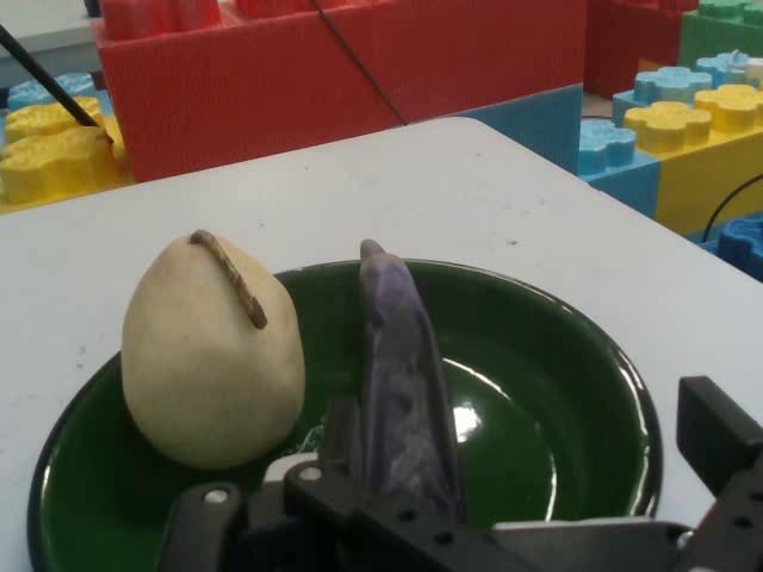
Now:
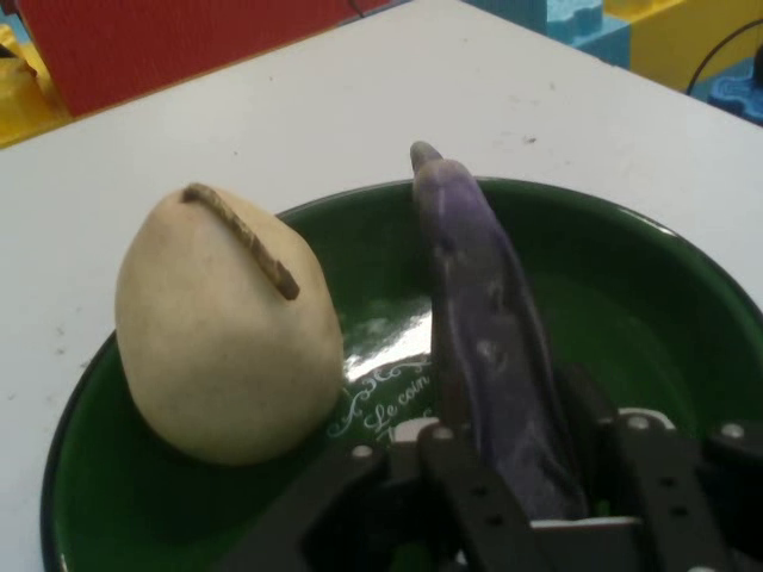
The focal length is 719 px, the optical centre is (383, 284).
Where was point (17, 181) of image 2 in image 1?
[74, 226]
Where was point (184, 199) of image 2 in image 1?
[191, 241]
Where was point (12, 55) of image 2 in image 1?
[95, 124]
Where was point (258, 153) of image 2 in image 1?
[280, 226]
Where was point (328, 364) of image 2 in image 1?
[286, 389]
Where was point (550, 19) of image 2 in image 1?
[582, 148]
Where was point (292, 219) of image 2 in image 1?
[285, 278]
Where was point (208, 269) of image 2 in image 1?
[198, 297]
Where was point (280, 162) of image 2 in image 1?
[297, 236]
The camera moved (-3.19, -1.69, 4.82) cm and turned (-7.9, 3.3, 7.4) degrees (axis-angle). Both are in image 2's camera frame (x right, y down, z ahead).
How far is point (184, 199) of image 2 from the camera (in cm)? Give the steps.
Match in image 1: (191, 241)
Lens distortion: small
Without the rotation = (191, 241) rotated by (7.9, -3.3, -7.4) degrees = (132, 168)
Parallax in x = 132 − 184 = -52 px
Pixels from centre = 132 − 383 = -251 px
Depth = (focal length × move right − pixels from centre × move ahead) ÷ parallax = (719 × (-3.19) − (-251) × 4.82) ÷ (-52) = (-2293.61 − (-1209.82)) ÷ (-52) = -1083.79 ÷ (-52) = 20.8 cm
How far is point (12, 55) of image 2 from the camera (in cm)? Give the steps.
Match in image 1: (95, 124)
Lens distortion: small
Without the rotation = (95, 124) rotated by (7.9, -3.3, -7.4) degrees = (7, 55)
Parallax in x = 7 − 12 = -5 px, too small to triangulate
Depth by eye ≈ 76.0 cm
